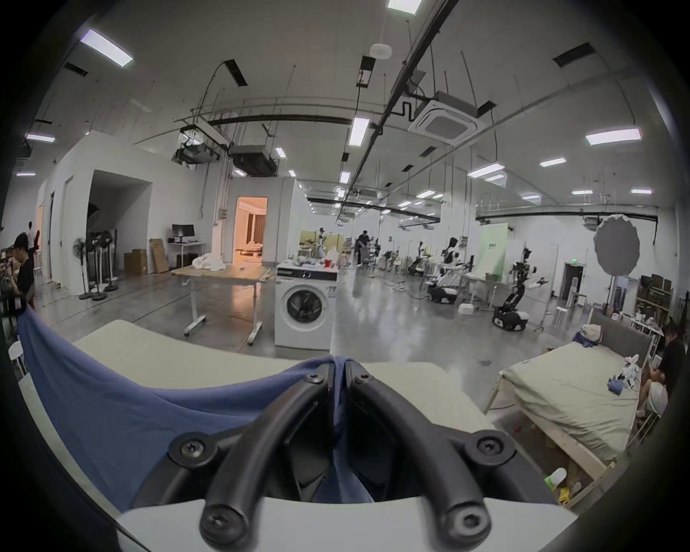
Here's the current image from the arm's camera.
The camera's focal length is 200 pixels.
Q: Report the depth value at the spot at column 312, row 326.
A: 196.3 centimeters
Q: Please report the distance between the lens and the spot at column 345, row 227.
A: 794.0 centimeters
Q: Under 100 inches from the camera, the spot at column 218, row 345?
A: yes
